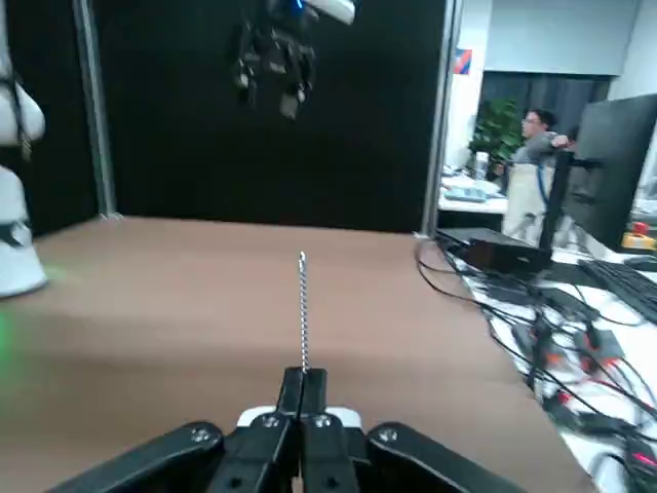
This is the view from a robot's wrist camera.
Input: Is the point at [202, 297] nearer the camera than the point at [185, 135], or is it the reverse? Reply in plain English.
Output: Pretty sure it's the point at [202, 297].
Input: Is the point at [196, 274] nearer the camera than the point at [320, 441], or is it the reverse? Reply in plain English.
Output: Pretty sure it's the point at [320, 441].
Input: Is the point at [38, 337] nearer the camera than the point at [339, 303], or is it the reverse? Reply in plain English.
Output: Pretty sure it's the point at [38, 337].
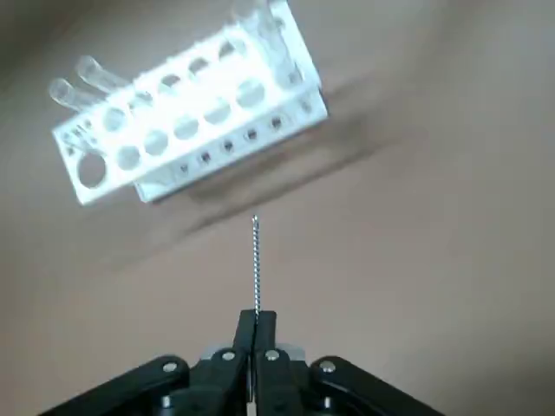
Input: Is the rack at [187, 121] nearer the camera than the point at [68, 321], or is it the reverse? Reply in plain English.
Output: Pretty sure it's the rack at [187, 121].
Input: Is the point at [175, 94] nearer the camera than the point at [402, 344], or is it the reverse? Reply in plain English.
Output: Pretty sure it's the point at [175, 94].
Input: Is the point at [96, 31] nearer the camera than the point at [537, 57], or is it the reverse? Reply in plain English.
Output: Pretty sure it's the point at [537, 57].
